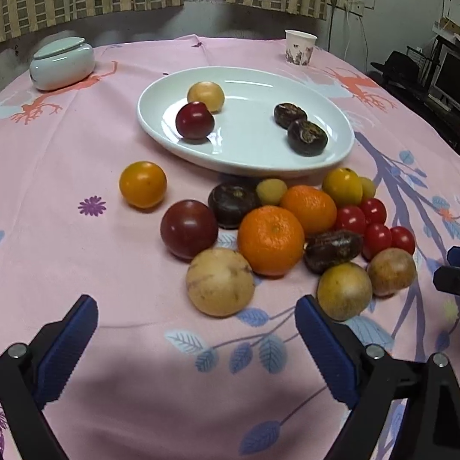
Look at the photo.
To grasp the red plum, the gripper must open about 0.039m.
Of the lidded jar and the yellow fruit, the more remote from the camera is the lidded jar.
Seen from the camera, the pink worktop lies at a depth of 0.206m.
